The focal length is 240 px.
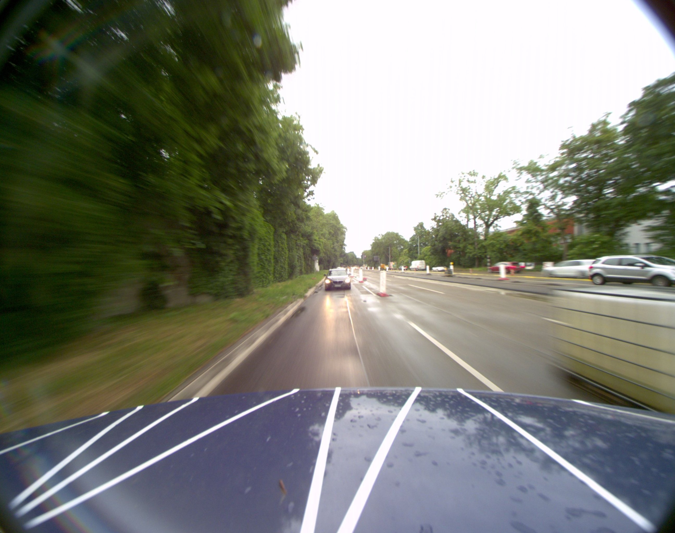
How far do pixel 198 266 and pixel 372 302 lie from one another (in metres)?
7.42

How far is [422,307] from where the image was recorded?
30.7 feet

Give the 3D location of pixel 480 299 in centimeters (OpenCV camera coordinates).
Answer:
(644, 139, 1080)

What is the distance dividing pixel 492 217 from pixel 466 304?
38511mm

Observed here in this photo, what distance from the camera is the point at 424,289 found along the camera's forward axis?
15909 mm

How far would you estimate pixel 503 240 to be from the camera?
1326 inches

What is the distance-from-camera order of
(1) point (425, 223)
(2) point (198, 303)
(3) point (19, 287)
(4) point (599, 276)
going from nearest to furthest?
1. (3) point (19, 287)
2. (2) point (198, 303)
3. (4) point (599, 276)
4. (1) point (425, 223)

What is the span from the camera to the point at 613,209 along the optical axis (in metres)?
19.3

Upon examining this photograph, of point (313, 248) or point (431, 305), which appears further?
point (313, 248)

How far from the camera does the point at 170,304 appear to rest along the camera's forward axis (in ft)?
28.6

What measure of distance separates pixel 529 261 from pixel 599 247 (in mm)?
12710

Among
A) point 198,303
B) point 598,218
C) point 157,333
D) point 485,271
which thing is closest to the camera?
point 157,333

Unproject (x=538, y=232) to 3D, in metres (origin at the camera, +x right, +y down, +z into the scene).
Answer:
(24.88, -4.57, 29.48)

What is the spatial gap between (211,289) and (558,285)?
19.9 meters

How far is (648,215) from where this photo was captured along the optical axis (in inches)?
816

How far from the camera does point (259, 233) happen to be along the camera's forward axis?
36.6 feet

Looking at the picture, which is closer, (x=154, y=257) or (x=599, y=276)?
(x=154, y=257)

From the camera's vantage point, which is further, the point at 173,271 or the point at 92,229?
the point at 173,271

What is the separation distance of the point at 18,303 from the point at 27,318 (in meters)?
0.30

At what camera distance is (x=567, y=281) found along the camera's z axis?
1753cm

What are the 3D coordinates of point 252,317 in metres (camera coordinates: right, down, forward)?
(-2.52, 1.42, 6.95)

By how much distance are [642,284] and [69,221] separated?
19421 millimetres

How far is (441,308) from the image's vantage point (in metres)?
9.03
